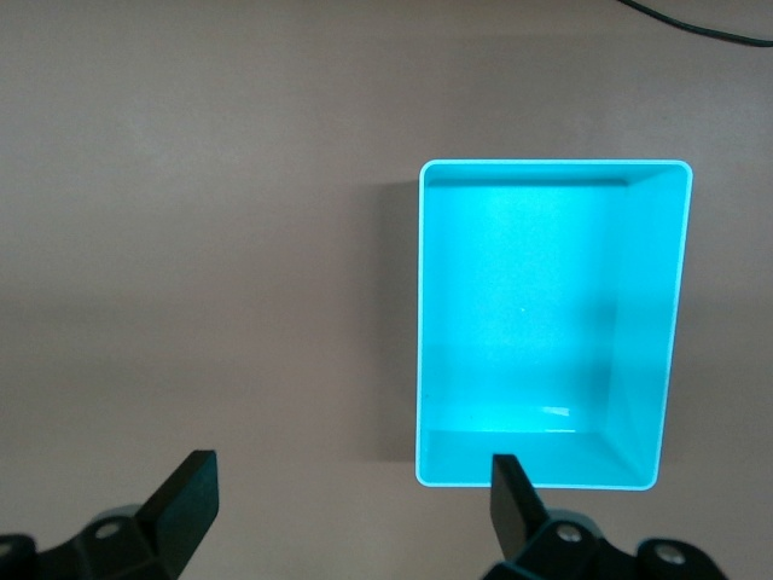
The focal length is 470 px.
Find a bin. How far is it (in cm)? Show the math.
Position in the image: (646, 315)
Opposite edges: (419, 320), (675, 326)
Apparent size = √((675 − 419)² + (326 − 320)²) = 256 px
Actual size ≈ 23.4 cm
Depth = focal length × actual size ÷ apparent size = 470 × 23.4 ÷ 256 = 43.0 cm
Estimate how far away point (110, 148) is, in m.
0.480
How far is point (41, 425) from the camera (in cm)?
54.3
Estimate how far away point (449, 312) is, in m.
0.494
